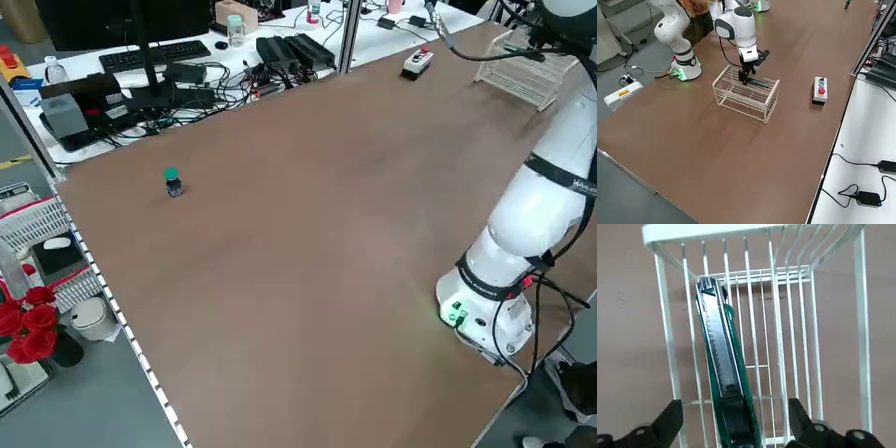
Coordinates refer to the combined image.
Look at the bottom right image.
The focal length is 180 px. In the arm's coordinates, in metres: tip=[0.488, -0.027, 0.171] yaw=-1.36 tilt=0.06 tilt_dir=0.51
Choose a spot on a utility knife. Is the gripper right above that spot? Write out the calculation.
Utility knife: pixel (721, 373)
Spot straight below the gripper: (737, 400)
Offset right in the image ≈ -0.014 m
Offset up in the image ≈ 0.022 m
Image right, in the arm's axes = (cos(yaw), sin(yaw)) = (cos(-1.36), sin(-1.36)) = (0.209, -0.978)
Image up, in the arm's axes = (-sin(yaw), cos(yaw)) = (0.978, 0.209)
Move = offset right × image right + offset up × image up = -0.014 × (0.209, -0.978) + 0.022 × (0.978, 0.209) = (0.019, 0.018) m
Goal = tip + move = (0.488, -0.027) + (0.019, 0.018) = (0.507, -0.009) m
Length of the move = √(0.019² + 0.018²) = 0.026 m
Lined up (within 0.02 m)? 0.026 ≥ 0.02, so no
